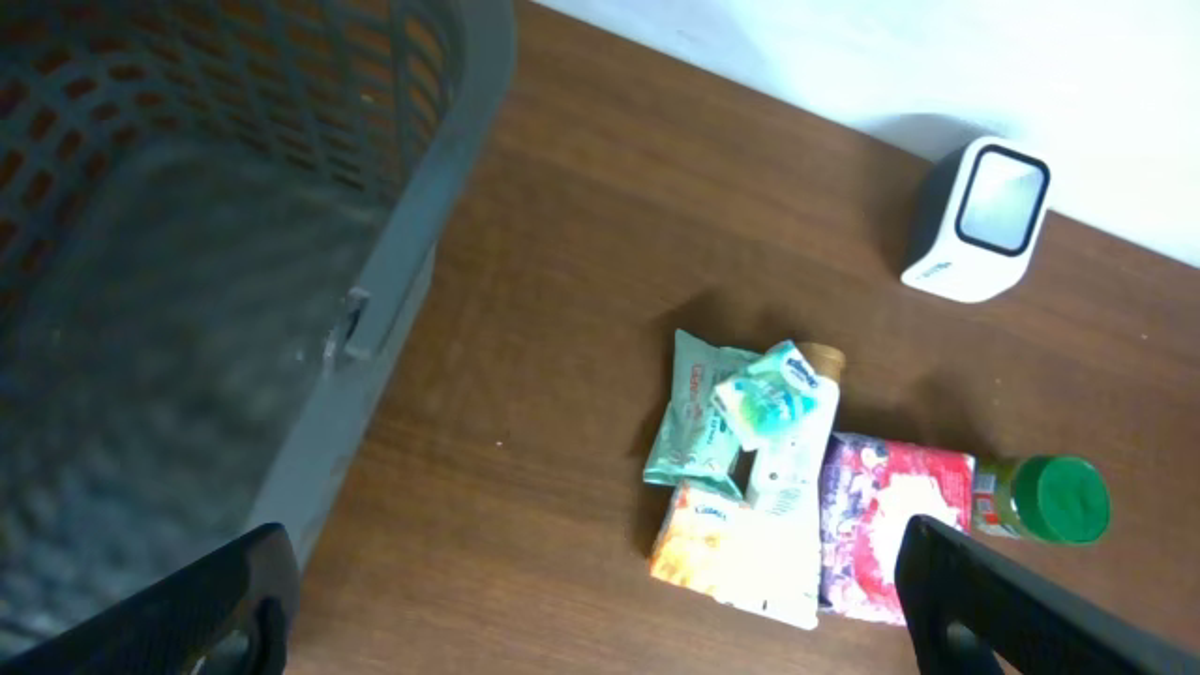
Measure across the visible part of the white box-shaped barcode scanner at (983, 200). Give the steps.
Real span: about 14.2 cm
Edges: (953, 299), (1002, 140)
Apparent span = sqrt((1002 - 953)^2 + (299 - 140)^2) = 166 px
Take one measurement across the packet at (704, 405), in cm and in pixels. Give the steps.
Real span: about 10.7 cm
Edges: (692, 479), (715, 348)
Apparent span = sqrt((715 - 692)^2 + (479 - 348)^2) = 133 px
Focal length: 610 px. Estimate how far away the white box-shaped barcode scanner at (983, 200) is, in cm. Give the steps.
Distance = focal length * real span / apparent span = 610 * 14.2 / 166 = 52.2 cm
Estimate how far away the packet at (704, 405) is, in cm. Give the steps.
Distance = focal length * real span / apparent span = 610 * 10.7 / 133 = 49.1 cm
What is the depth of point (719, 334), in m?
0.524
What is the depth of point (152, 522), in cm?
38.8
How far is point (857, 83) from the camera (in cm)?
54.7
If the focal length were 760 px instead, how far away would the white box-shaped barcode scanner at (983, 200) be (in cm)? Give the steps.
Distance = focal length * real span / apparent span = 760 * 14.2 / 166 = 65.0 cm
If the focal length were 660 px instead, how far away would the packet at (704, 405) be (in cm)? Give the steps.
Distance = focal length * real span / apparent span = 660 * 10.7 / 133 = 53.1 cm
